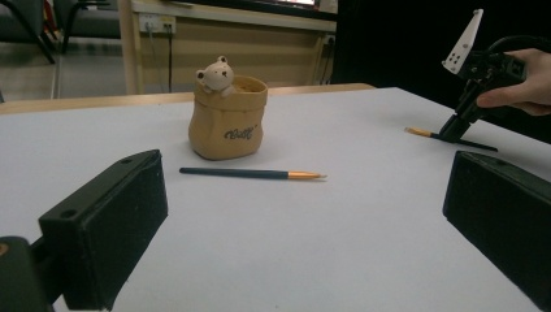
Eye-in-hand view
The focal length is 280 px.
Could you estimate how far the spot at <155, 143> is from the camera? Tell me briefly. Maybe 323 mm.
Tell me the distance from the viewpoint to the spot at <192, 72>. Tell me briefly. 1627 mm or so.
How far does the camera sit from the spot at <372, 274>? Tell me briefly. I'd say 207 mm.
